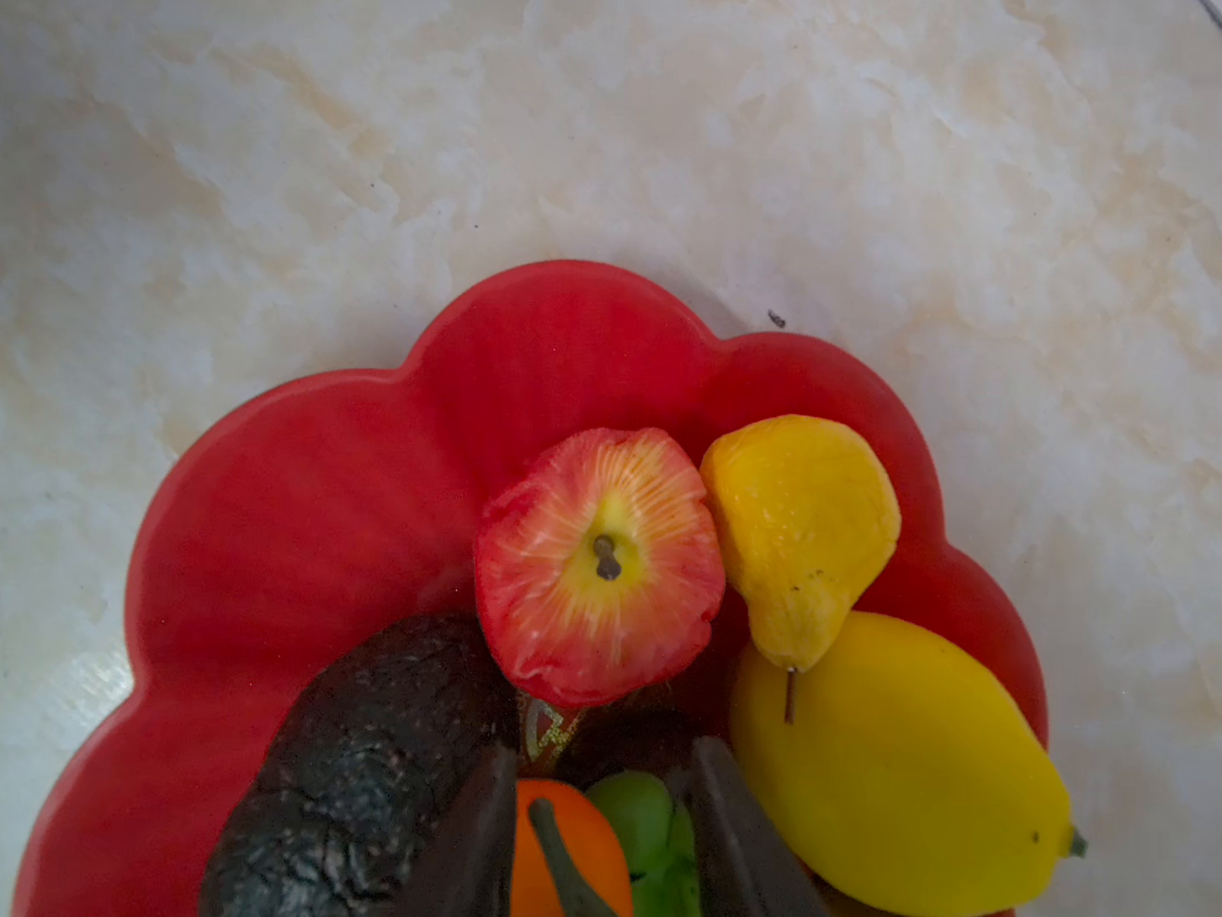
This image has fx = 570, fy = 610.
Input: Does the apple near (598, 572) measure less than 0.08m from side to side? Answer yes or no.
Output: yes
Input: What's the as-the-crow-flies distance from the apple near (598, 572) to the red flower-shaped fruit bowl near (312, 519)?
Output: 8cm
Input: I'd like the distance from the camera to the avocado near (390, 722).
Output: 12cm
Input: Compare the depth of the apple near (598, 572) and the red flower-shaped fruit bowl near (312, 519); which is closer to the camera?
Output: the apple
